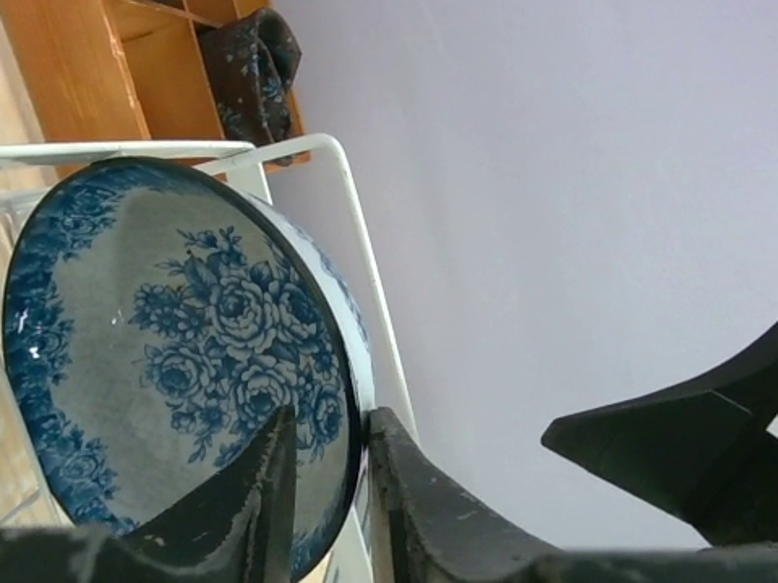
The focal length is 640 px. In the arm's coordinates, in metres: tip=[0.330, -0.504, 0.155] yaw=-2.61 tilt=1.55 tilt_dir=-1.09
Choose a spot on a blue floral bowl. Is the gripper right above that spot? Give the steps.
Blue floral bowl: at (174, 311)
Going straight down, the gripper lands at: (331, 422)
Gap right in the picture ≈ -0.015 m
Gap up in the picture ≈ 0.036 m
Picture right, in the arm's axes = (cos(yaw), sin(yaw)) = (cos(-2.61), sin(-2.61)) = (-0.862, -0.507)
Picture up, in the arm's axes = (-sin(yaw), cos(yaw)) = (0.507, -0.862)
Move = gap right · picture right + gap up · picture up = -0.015 · (-0.862, -0.507) + 0.036 · (0.507, -0.862) = (0.031, -0.023) m
Target = tip + move = (0.330, -0.504) + (0.031, -0.023) = (0.361, -0.527) m
Distance to move = √(0.031² + (-0.023)²) = 0.039 m
Lined up (within 0.02 m)? 0.039 ≥ 0.02, so no
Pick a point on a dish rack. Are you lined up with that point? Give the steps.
Dish rack: at (4, 206)
Going straight down, the gripper lands at: (331, 422)
Gap right in the picture ≈ -0.017 m
Gap up in the picture ≈ 0.117 m
Picture right, in the arm's axes = (cos(yaw), sin(yaw)) = (cos(-2.61), sin(-2.61)) = (-0.862, -0.507)
Picture up, in the arm's axes = (-sin(yaw), cos(yaw)) = (0.507, -0.862)
Move = gap right · picture right + gap up · picture up = -0.017 · (-0.862, -0.507) + 0.117 · (0.507, -0.862) = (0.074, -0.092) m
Target = tip + move = (0.330, -0.504) + (0.074, -0.092) = (0.404, -0.596) m
Distance to move = √(0.074² + (-0.092)²) = 0.118 m
Lined up (within 0.02 m)? 0.118 ≥ 0.02, so no
